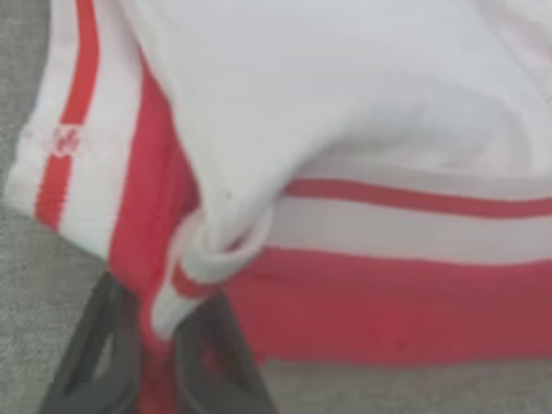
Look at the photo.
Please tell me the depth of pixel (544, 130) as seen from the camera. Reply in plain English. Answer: The picture puts pixel (544, 130) at a depth of 4.9 inches.
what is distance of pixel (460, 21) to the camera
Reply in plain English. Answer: The distance between the camera and pixel (460, 21) comes out to 5.1 inches.
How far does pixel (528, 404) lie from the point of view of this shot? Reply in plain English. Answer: From where the picture was taken, pixel (528, 404) is about 6.1 inches away.
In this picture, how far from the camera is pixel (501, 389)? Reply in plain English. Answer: Looking through the camera, pixel (501, 389) is about 6.1 inches away.
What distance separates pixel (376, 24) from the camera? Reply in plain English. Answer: The z-distance from the camera to pixel (376, 24) is 4.8 inches.
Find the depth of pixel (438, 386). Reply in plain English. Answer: The distance between the camera and pixel (438, 386) comes out to 6.0 inches.
